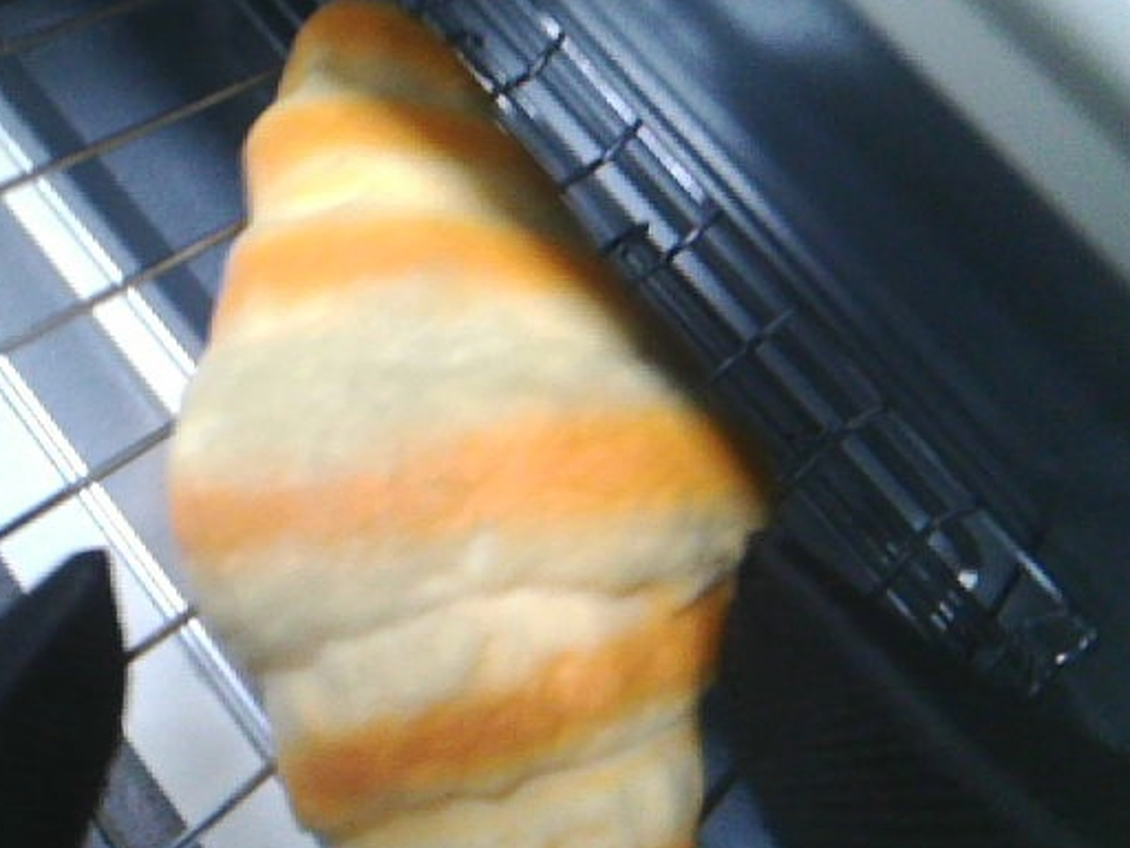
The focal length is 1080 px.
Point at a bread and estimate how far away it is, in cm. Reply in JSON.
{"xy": [464, 517], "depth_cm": 12.2}
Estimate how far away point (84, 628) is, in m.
0.10
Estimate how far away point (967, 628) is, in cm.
25.0
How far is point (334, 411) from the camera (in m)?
0.13
